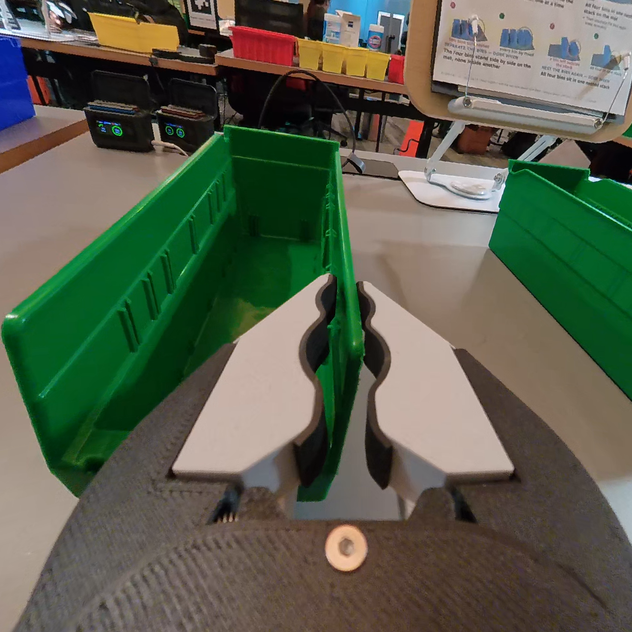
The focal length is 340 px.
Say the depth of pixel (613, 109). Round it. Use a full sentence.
Pixel (613, 109) sits 0.42 metres from the camera.
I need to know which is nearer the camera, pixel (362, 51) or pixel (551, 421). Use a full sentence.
Of pixel (551, 421) and pixel (362, 51), the one nearer the lens is pixel (551, 421).
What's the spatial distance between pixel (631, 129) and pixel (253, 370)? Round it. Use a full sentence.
In the real scene, pixel (631, 129) and pixel (253, 370) are separated by 2.99 metres, point to point.
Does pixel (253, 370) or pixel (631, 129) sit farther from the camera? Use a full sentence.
When pixel (253, 370) and pixel (631, 129) are compared by camera distance, the farther is pixel (631, 129).
